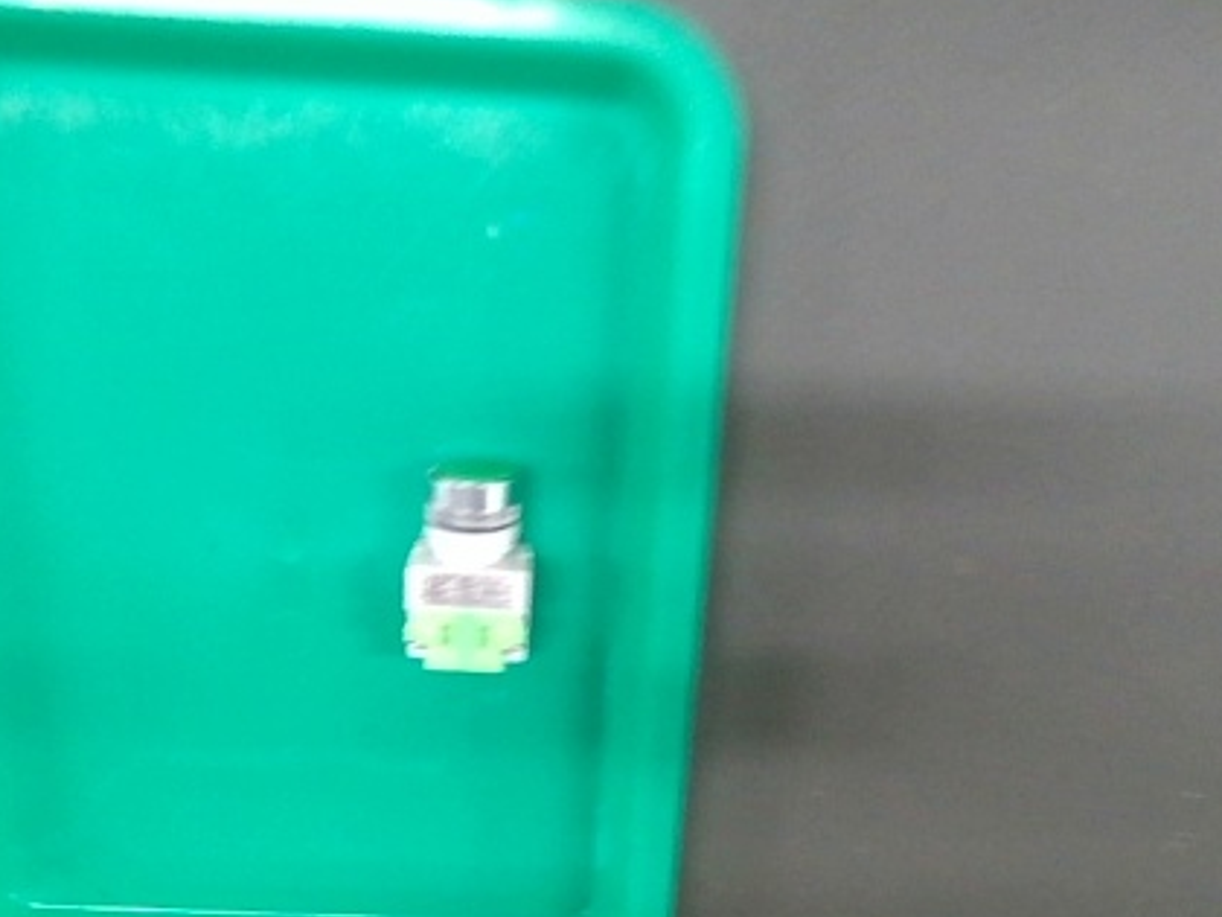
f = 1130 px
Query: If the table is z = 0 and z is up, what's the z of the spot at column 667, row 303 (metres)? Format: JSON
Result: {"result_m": 0.022}
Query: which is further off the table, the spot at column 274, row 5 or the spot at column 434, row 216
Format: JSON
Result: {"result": "spot at column 274, row 5"}
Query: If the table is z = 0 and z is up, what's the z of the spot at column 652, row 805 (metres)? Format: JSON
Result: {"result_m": 0.029}
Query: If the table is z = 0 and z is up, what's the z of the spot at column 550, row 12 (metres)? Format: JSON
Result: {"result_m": 0.025}
